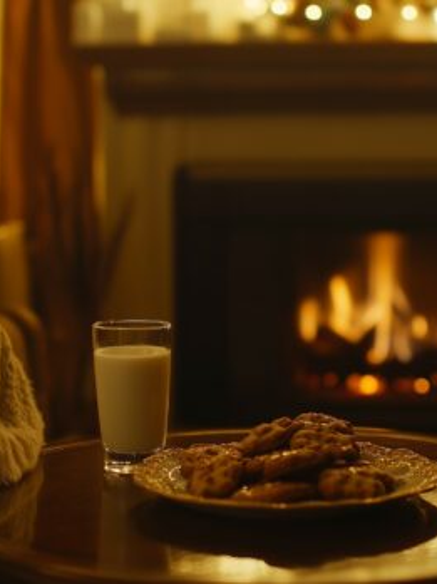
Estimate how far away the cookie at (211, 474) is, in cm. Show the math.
Endpoints: (186, 478), (243, 477)
True span ~ 4.6 cm
Apparent span = sqrt((243 - 186)**2 + (478 - 477)**2) = 57 px
Focal length ~ 1170 px
Distance = focal length * true span / apparent span = 1170 * 4.6 / 57 = 94.4 cm
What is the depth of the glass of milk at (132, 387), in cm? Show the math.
Endpoints: (127, 319), (127, 473)
True span ~ 14.9 cm
Apparent span = 473 - 319 = 154 px
Distance = focal length * true span / apparent span = 1170 * 14.9 / 154 = 113.2 cm
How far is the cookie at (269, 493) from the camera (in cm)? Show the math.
Endpoints: (234, 493), (316, 493)
True span ~ 6.4 cm
Apparent span = 316 - 234 = 82 px
Distance = focal length * true span / apparent span = 1170 * 6.4 / 82 = 91.3 cm
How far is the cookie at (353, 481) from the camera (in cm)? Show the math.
Endpoints: (317, 484), (390, 481)
True span ~ 5.8 cm
Apparent span = sqrt((390 - 317)**2 + (484 - 481)**2) = 73 px
Distance = focal length * true span / apparent span = 1170 * 5.8 / 73 = 93.0 cm
